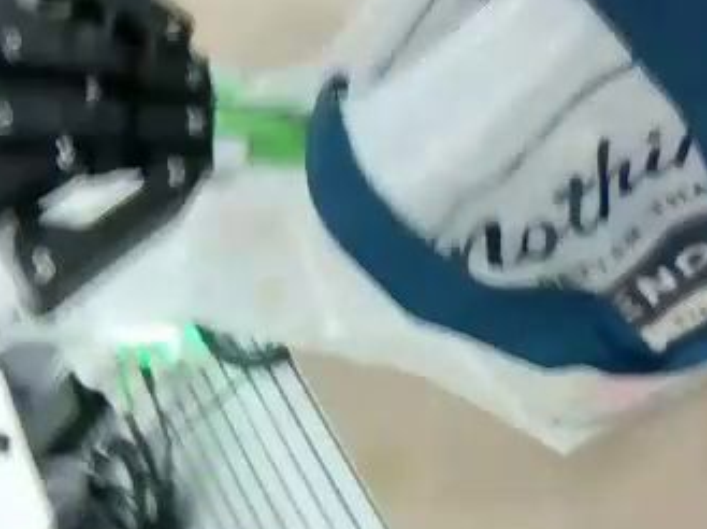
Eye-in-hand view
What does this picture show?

It is a blurry close-up of black robot gripper hardware beside a white and blue item with printed writing, over a beige surface.

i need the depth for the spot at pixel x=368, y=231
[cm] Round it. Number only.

21

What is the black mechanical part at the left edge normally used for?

Gripping and holding objects

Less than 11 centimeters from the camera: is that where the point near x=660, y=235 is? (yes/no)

no

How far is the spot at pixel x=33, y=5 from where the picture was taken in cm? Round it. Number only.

21

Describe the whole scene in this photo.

A black gripper part with screws or bolts reaches in from the left, next to a white and blue fabric item with dark printed lettering. A pale, partly see-through material with a bit of green lies between them, and a white striped or slatted surface is below with a green glow near it. The background is a plain beige surface, and the picture is blurry.

